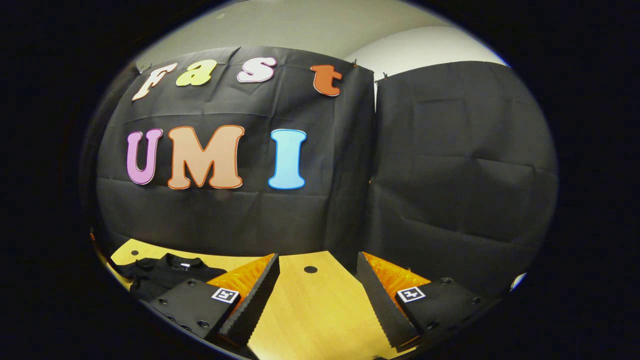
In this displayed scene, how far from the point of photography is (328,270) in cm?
59.4

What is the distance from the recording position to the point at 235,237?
63.7 centimetres

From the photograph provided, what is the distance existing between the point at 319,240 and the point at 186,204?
66.2cm

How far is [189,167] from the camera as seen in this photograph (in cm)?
51.8

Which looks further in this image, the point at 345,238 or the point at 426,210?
the point at 345,238

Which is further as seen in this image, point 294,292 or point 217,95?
point 217,95

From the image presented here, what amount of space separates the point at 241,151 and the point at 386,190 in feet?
2.493

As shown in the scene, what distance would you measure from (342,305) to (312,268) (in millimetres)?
240

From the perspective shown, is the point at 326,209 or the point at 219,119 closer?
the point at 219,119

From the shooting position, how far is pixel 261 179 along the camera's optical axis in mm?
659

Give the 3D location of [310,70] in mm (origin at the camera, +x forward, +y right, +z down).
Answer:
(667, -27, -787)

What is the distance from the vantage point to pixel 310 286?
1.578 feet

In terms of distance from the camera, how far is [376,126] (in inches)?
35.22

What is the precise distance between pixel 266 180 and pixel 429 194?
734mm

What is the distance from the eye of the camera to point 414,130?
0.678 meters

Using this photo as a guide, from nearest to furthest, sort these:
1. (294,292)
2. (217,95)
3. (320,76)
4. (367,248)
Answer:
(294,292) → (217,95) → (320,76) → (367,248)

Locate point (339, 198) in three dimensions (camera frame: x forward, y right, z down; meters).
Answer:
(0.828, 0.120, 0.014)

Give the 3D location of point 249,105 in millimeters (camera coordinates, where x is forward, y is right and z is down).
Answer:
(589, -292, -452)

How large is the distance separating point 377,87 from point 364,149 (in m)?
0.566

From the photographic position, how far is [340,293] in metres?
0.446

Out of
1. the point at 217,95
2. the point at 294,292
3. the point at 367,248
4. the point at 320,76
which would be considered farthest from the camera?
the point at 367,248

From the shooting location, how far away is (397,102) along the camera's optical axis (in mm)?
740

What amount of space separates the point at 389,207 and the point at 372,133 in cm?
50.5
